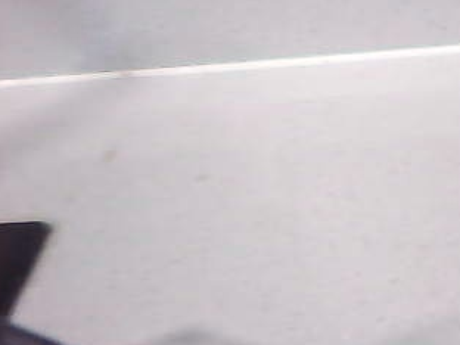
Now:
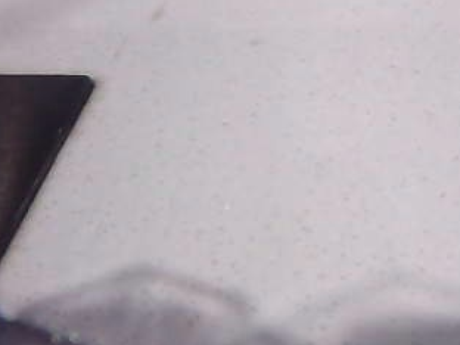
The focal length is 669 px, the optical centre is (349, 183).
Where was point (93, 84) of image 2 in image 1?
[48, 229]
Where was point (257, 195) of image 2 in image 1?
[210, 331]
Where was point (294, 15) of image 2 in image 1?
[239, 148]
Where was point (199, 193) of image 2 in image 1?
[154, 333]
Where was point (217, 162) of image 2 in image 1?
[170, 300]
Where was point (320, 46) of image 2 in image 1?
[265, 177]
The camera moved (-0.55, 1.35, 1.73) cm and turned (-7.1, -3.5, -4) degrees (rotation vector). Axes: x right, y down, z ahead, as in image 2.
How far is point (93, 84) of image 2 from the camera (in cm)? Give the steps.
Match in image 1: (48, 229)
Lens distortion: small
Without the rotation = (48, 229) rotated by (7.1, 3.5, 4) degrees = (96, 127)
Shift in y = 127 − 84 = 43 px
Pixels from centre = 127 − 183 = -56 px
Depth = (focal length × move down − pixels from centre × move ahead) / shift = (669 × 1.35 − (-56) × 1.73) / 43 = (903.15 − (-96.88)) / 43 = 1000.03 / 43 = 23.3 cm
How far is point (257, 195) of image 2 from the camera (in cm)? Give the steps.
Match in image 1: (210, 331)
Lens distortion: small
Without the rotation = (210, 331) rotated by (7.1, 3.5, 4) degrees = (248, 237)
Shift in y = 237 − 195 = 42 px
Pixels from centre = 237 − 183 = 54 px
Depth = (focal length × move down − pixels from centre × move ahead) / shift = (669 × 1.35 − 54 × 1.73) / 42 = (903.15 − 93.42) / 42 = 809.73 / 42 = 19.3 cm
